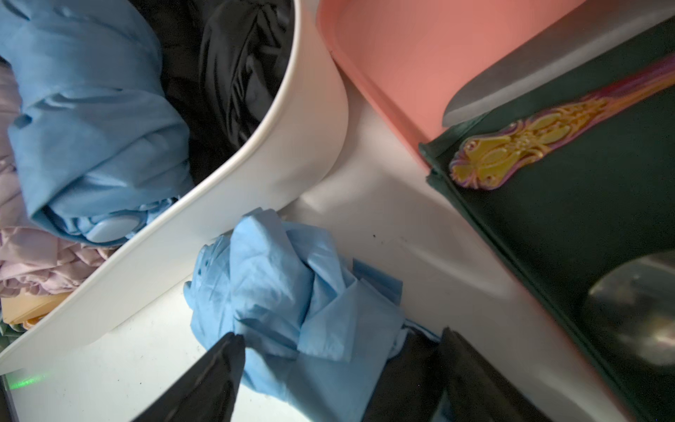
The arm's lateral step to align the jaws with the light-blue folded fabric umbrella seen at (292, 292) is 1.6 cm left.
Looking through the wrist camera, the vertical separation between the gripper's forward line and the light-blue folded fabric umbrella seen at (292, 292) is 2.8 cm up.
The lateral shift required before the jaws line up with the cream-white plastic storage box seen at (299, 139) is 1.8 cm left.
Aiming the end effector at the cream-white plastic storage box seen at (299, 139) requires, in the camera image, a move up.
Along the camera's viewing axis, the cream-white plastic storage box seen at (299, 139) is 10.3 cm out.
